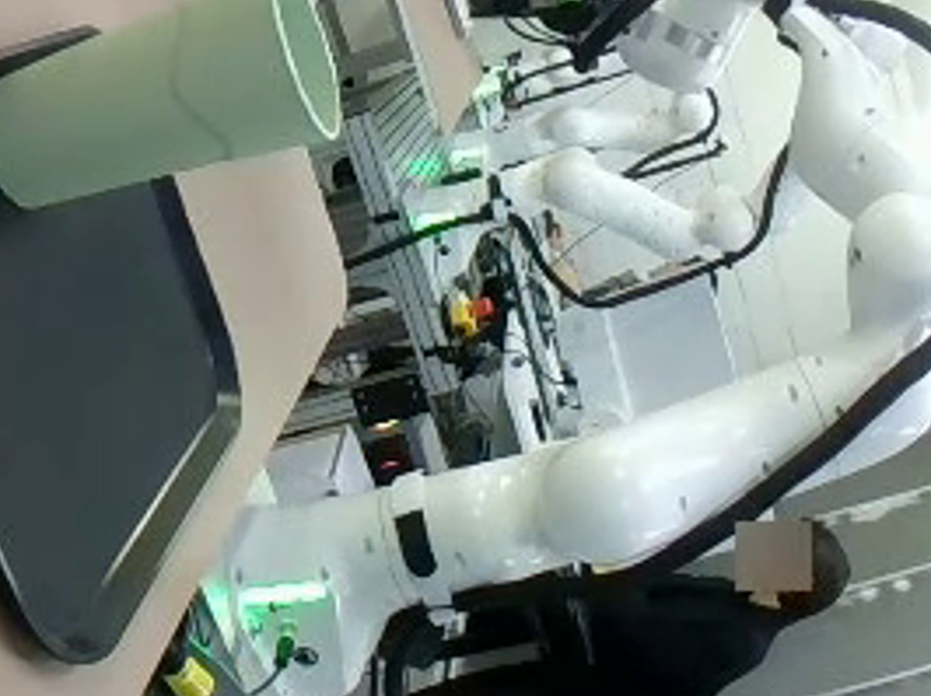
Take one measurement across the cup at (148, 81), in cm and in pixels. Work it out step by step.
Physical size ≈ 7.0 cm
Edges: (126, 26), (185, 168)
Size in pixels = √((185 − 126)² + (168 − 26)²) = 154 px
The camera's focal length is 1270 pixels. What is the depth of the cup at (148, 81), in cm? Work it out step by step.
Depth = focal length × physical size / size in pixels = 1270 × 7.0 / 154 = 57.7 cm
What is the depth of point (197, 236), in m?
0.834
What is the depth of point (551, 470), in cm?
104.3
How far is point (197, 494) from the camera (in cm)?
69.5
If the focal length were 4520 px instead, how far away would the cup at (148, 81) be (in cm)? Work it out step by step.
Depth = focal length × physical size / size in pixels = 4520 × 7.0 / 154 = 205.5 cm
